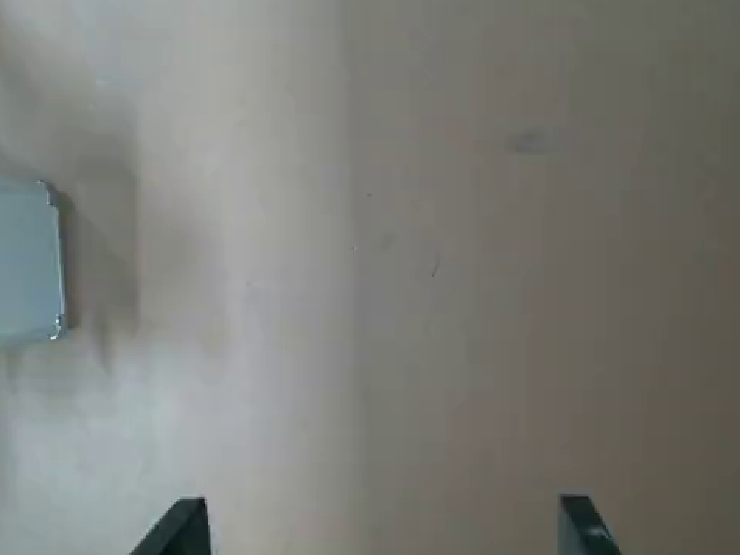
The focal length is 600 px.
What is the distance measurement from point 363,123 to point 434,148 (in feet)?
0.248

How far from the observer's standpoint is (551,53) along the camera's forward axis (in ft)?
1.884

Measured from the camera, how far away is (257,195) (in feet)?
2.056

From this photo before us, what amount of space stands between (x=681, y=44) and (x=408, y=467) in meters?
0.500

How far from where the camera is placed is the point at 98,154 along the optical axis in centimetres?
64.9

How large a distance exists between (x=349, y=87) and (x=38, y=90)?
32.5 centimetres

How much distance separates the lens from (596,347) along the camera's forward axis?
588 millimetres

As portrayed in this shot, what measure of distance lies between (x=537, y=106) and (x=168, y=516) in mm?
538

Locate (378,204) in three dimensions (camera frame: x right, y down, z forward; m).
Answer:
(0.010, -0.073, 0.609)

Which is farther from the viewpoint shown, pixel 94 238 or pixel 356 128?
pixel 94 238

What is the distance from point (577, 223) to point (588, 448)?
23.1 cm

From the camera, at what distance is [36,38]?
64.9 cm

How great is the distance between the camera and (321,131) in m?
0.612

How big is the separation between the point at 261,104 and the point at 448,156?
7.67 inches

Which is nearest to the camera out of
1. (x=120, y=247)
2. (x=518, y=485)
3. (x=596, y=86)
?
(x=596, y=86)

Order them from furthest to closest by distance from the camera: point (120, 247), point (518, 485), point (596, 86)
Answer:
point (120, 247)
point (518, 485)
point (596, 86)

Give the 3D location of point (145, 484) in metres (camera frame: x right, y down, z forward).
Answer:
(-0.243, 0.225, 0.668)

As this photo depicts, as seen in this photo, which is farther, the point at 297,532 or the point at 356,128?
the point at 297,532

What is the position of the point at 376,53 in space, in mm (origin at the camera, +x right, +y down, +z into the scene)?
(8, -221, 599)

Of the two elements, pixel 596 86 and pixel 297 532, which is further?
pixel 297 532

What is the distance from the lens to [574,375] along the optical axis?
0.593 meters

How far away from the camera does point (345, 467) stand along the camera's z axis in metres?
0.634

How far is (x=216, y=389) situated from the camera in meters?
0.649
